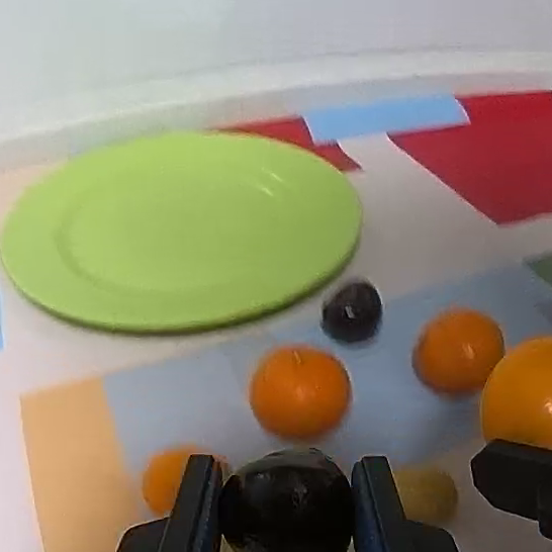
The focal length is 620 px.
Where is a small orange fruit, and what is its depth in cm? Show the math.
Position in the image: (458, 348)
Edge pixels: (431, 389), (482, 313)
Size in the image = √((482 - 431)² + (389 - 313)²) = 92 px
Physical size ≈ 4.0 cm
Depth = focal length × physical size / size in the image = 620 × 4.0 / 92 = 27.0 cm
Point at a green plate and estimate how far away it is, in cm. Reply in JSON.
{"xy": [178, 230], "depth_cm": 37.6}
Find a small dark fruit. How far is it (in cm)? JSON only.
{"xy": [290, 503], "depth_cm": 10.8}
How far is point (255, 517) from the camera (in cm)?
10.9
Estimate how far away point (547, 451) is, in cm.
12.8
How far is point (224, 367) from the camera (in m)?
0.291
